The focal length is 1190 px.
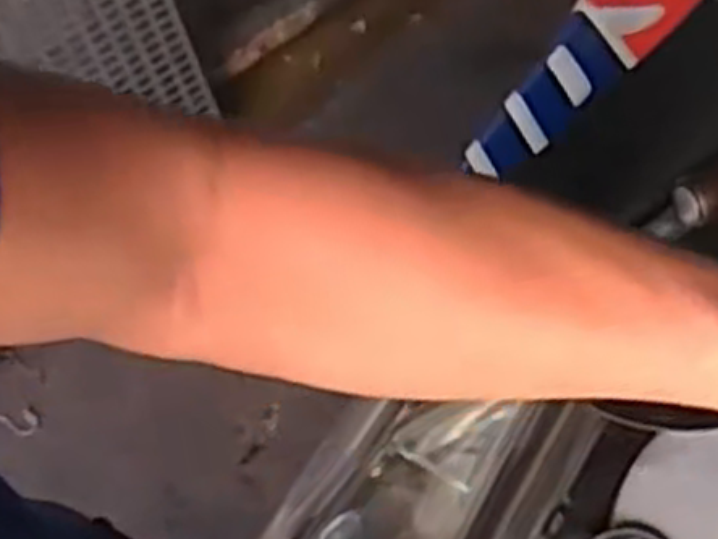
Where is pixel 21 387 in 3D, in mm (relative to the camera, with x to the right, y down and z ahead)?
(-486, 171, 1723)

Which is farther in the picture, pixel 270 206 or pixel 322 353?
pixel 322 353

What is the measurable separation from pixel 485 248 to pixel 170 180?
10.3 cm

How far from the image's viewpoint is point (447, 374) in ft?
1.355

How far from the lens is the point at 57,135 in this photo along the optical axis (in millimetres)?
331

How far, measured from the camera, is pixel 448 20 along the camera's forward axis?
2.184m

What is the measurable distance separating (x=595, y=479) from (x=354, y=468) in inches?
8.53

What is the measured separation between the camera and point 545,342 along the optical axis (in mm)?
395

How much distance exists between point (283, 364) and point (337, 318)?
0.102ft

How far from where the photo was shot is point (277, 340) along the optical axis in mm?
394

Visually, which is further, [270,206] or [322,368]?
[322,368]

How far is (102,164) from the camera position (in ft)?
1.112

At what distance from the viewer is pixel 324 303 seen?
38.1cm

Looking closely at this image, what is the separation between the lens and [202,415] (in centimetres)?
172.6

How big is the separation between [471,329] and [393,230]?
0.046 metres

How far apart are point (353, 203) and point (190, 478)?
1382mm

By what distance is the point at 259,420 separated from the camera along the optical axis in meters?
1.723

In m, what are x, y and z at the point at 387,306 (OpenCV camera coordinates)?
(0.009, 0.012, 0.384)

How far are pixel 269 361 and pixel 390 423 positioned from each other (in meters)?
0.349

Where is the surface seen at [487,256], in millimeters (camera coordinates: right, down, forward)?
(41, -4, 383)
